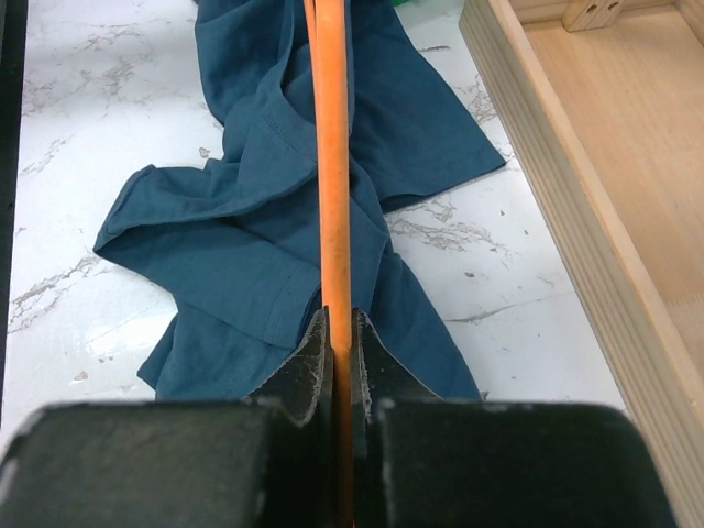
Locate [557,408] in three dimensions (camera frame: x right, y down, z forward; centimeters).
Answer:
(1.7, 1.2, 3.4)

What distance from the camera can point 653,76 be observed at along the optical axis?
1.266 feet

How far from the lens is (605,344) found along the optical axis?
0.29 meters

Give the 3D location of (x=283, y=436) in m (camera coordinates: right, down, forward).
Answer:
(-0.006, 0.016, 0.040)

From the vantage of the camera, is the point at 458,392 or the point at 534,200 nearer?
the point at 458,392

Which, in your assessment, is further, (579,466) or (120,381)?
(120,381)

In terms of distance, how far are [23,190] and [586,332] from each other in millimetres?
424

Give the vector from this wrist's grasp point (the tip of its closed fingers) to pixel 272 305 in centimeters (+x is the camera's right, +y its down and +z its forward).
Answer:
(-4.4, 0.3, 10.3)

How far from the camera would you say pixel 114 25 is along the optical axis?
38.0cm

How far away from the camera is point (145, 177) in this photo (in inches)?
10.79

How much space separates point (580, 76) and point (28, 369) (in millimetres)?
488

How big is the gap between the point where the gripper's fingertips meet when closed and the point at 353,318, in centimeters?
1.3

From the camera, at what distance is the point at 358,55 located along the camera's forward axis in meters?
0.38

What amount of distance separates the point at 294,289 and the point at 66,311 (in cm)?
16.4

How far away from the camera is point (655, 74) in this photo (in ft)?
1.27

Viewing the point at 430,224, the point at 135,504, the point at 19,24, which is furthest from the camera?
the point at 19,24

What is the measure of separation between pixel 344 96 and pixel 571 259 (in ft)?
0.90

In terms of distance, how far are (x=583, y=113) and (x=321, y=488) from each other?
0.40 meters

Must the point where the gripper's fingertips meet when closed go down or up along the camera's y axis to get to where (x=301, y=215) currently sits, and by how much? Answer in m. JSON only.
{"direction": "up", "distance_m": 0.052}

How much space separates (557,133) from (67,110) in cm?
37.8

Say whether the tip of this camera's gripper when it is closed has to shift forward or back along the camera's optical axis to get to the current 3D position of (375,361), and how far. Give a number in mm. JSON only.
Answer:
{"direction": "back", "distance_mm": 49}

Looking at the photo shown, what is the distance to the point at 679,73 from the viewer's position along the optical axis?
388 mm

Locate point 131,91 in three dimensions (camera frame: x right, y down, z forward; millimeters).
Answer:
(-182, -144, 355)

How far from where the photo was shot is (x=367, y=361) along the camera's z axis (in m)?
0.10

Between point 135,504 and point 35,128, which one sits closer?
point 135,504

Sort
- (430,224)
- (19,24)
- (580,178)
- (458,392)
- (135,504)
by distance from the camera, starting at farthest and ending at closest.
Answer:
(19,24) → (430,224) → (580,178) → (458,392) → (135,504)

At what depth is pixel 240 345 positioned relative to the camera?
262 mm
